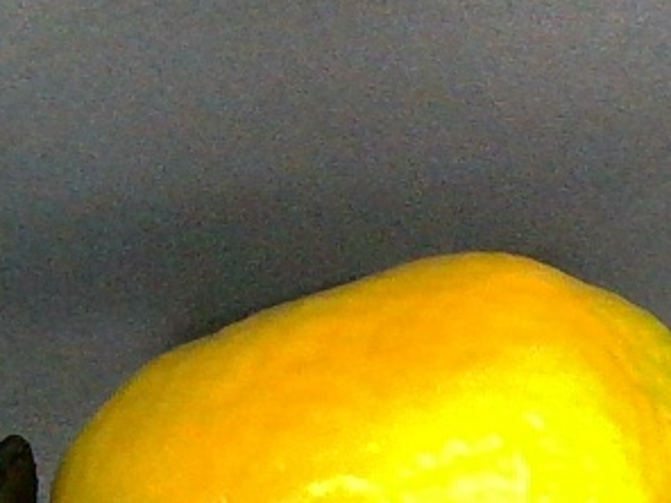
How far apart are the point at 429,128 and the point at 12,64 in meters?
0.058

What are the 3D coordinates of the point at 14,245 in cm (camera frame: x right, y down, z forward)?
(-4.5, -0.1, 12.7)

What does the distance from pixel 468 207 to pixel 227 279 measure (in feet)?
0.116

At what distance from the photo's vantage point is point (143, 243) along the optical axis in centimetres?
12.7

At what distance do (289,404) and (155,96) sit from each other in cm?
5.8

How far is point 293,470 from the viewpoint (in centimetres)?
8.1

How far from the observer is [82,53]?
12.4 cm

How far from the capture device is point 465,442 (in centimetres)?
8.0

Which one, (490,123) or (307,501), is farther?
(490,123)

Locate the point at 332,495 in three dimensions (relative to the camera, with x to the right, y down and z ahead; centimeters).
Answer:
(0.0, 2.2, 8.0)

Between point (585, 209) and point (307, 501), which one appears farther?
point (585, 209)

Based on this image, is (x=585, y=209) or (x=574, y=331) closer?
(x=574, y=331)

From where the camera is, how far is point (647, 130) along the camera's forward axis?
0.126m

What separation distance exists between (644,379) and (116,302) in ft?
0.237

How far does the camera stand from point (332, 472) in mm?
80

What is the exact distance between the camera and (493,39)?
125 mm

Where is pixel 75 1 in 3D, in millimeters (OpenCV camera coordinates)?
(-35, -34, 123)

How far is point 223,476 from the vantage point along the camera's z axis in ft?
0.271

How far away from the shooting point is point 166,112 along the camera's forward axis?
125 millimetres

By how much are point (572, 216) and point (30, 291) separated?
7.7 centimetres

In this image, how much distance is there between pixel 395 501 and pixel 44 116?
77 millimetres
